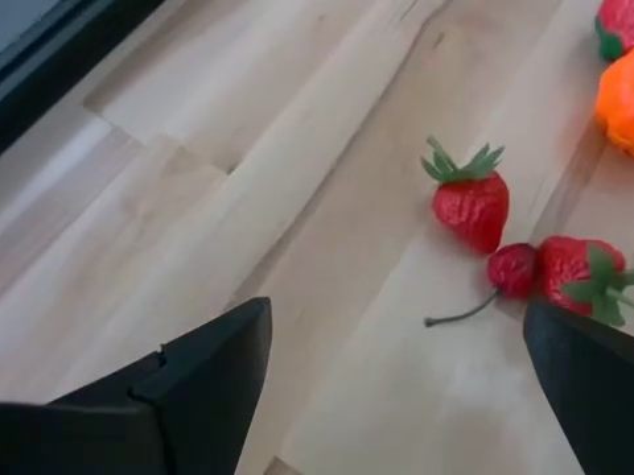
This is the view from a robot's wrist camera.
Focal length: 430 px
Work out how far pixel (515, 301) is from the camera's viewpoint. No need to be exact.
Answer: 174mm
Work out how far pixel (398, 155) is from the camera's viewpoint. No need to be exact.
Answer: 203mm
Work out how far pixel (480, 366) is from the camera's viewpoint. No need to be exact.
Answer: 167mm
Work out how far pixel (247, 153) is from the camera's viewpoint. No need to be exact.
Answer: 209mm
